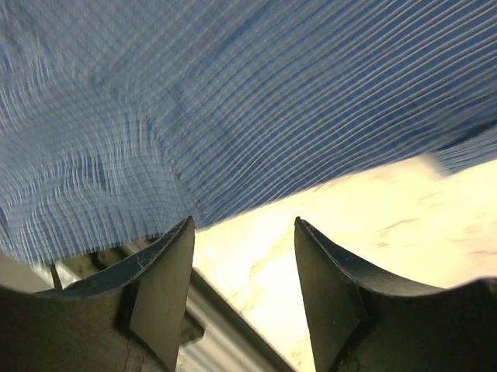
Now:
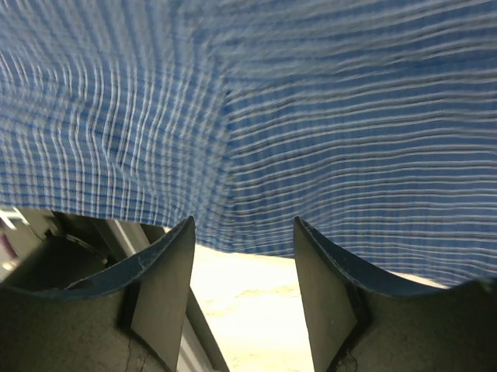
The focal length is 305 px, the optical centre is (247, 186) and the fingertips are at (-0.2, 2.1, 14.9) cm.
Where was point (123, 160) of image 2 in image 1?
[110, 193]
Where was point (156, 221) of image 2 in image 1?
[154, 233]
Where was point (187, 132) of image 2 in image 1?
[135, 153]
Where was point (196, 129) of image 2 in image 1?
[139, 148]
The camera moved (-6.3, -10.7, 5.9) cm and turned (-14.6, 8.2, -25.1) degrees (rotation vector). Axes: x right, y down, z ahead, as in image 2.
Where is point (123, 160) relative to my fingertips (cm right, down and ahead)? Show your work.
Match in image 1: (110, 193)
Lens distortion: small
Without the rotation = (110, 193) rotated by (14.6, -8.2, 25.1) degrees = (75, 35)
Parallax in y = 35 - 160 = -125 px
Pixels from centre = 35 - 186 = -151 px
Depth = (focal length * move down - pixels from centre * move ahead) / parallax = (305 * (-10.7) - (-151) * 5.9) / (-125) = (-3263.5 - (-890.9)) / (-125) = -2372.6 / (-125) = 19.0 cm
Right of the camera = (x - centre x) * depth / focal length = (123 - 247) * 19.0 / 305 = -7.7 cm
Down from the camera = (y - centre y) * depth / focal length = (160 - 186) * 19.0 / 305 = -1.6 cm
From the fingertips = (right, down, depth) - fingertips = (-7.7, -1.6, 19.0) - (-0.2, 2.1, 14.9) = (-7.5, -3.7, 4.1) cm
Would closing now pinch that exact spot? no
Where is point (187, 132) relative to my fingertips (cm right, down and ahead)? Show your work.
Match in image 1: (135, 153)
Lens distortion: small
Without the rotation = (135, 153) rotated by (14.6, -8.2, 25.1) degrees = (119, 4)
Parallax in y = 4 - 132 = -128 px
Pixels from centre = 4 - 186 = -182 px
Depth = (focal length * move down - pixels from centre * move ahead) / parallax = (305 * (-10.7) - (-182) * 5.9) / (-128) = (-3263.5 - (-1073.8)) / (-128) = -2189.7 / (-128) = 17.1 cm
Right of the camera = (x - centre x) * depth / focal length = (187 - 247) * 17.1 / 305 = -3.4 cm
Down from the camera = (y - centre y) * depth / focal length = (132 - 186) * 17.1 / 305 = -3.0 cm
From the fingertips = (right, down, depth) - fingertips = (-3.4, -3.0, 17.1) - (-0.2, 2.1, 14.9) = (-3.2, -5.1, 2.2) cm
Would closing now pinch that exact spot? no
